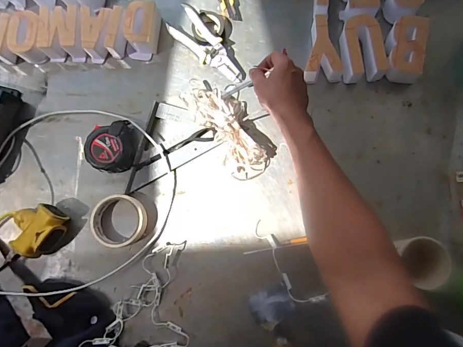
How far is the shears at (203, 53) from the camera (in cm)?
61.6
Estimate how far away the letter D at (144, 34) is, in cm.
62.0
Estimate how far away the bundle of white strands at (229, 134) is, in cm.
58.5
